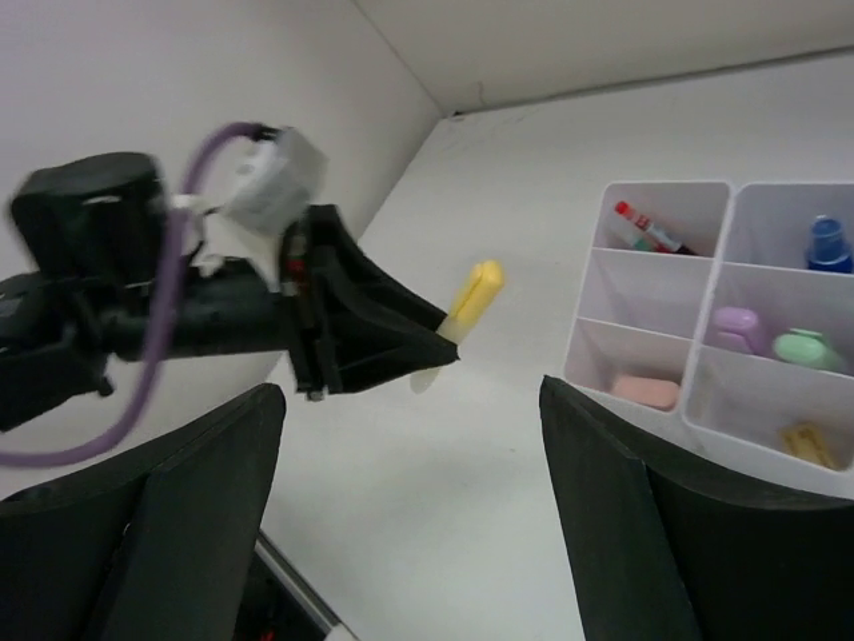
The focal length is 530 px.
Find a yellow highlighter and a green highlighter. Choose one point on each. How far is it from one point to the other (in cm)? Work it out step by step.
Yellow highlighter: pixel (485, 283), depth ≈ 30.7 cm
Green highlighter: pixel (805, 347), depth ≈ 28.0 cm
Offset in the image plane ≈ 17.4 cm
Depth offset = 30.7 - 28.0 = 2.7 cm
Total distance = sqrt(offset in the image plane^2 + depth offset^2) = sqrt(17.4^2 + 2.7^2) = 17.6 cm
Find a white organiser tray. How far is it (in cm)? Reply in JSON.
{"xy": [647, 303], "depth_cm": 43.1}
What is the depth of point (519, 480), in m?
0.465
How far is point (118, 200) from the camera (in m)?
0.256
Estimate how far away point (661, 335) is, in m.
0.359
